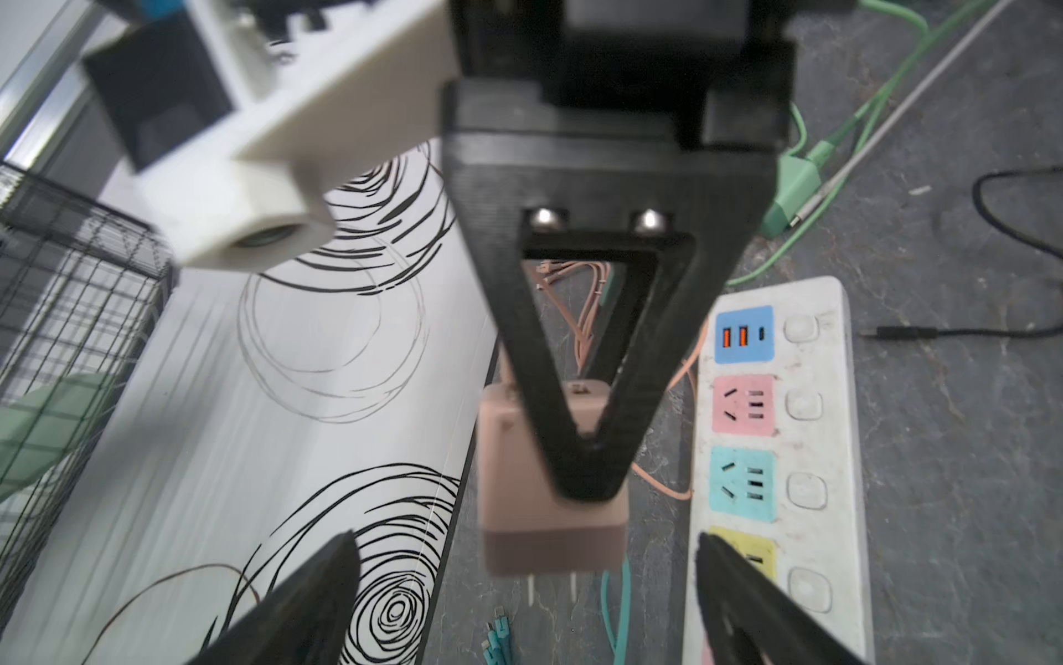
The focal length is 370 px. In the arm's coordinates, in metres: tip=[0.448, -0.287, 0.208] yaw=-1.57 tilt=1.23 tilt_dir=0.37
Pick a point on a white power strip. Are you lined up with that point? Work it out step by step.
White power strip: at (777, 449)
Going straight down, the gripper lands at: (541, 547)
Error right in the picture ≈ 0.027 m
Error up in the picture ≈ 0.055 m
Picture right, in the arm's axes = (cos(yaw), sin(yaw)) = (cos(-1.57), sin(-1.57)) = (0.001, -1.000)
Picture up, in the arm's axes = (-sin(yaw), cos(yaw)) = (1.000, 0.001)
Move = error right × picture right + error up × picture up = 0.027 × (0.001, -1.000) + 0.055 × (1.000, 0.001) = (0.055, -0.027) m
Target = tip + move = (0.448, -0.287) + (0.055, -0.027) = (0.503, -0.314) m
Length of the move = √(0.055² + (-0.027)²) = 0.061 m
Lined up (within 0.02 m)? 0.061 ≥ 0.02, so no
